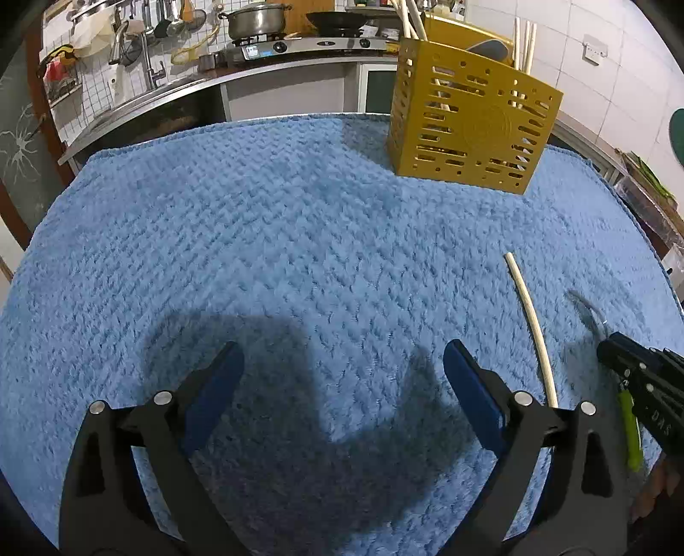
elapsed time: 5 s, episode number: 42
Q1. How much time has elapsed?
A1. The elapsed time is 5 s.

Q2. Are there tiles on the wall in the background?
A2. Yes, the wall in the background is tiled.

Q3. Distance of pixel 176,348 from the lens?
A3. 4.9 in

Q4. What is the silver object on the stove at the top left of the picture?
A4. It is a metal cooking pot.

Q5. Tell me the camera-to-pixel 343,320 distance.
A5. 5.6 in

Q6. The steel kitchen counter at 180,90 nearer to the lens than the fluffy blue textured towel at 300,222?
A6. no

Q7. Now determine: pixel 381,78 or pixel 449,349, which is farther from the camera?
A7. pixel 381,78

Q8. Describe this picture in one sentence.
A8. A black gripper reaches over a table covered in textured blue cloth, with a yellow utensil basket and a wooden stick on it and a kitchen behind.

